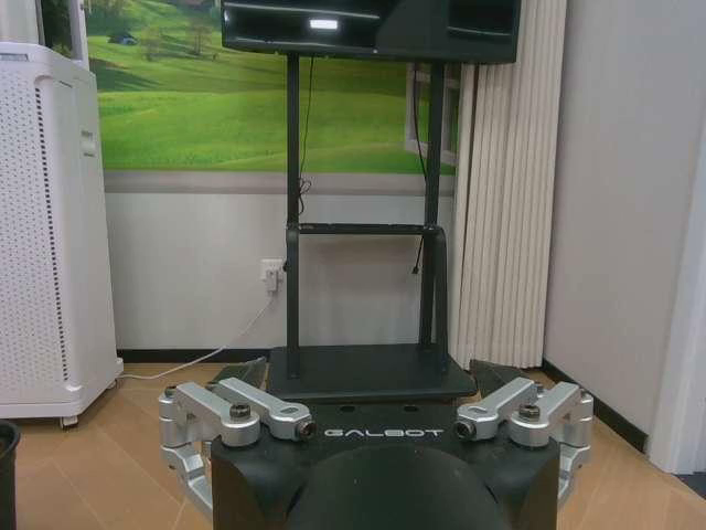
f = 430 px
Input: how far away is the spot at pixel (551, 267) from the spot at pixel (147, 148)
I need it in cm. Digits only.
Output: 161
Input: How much extra distance from the camera does the spot at pixel (147, 148) have compared with the spot at pixel (91, 222)? I need it in cm. Digits only.
Output: 30
Input: i need the depth for the spot at pixel (204, 246)
I need it in cm. Digits only.
Output: 170
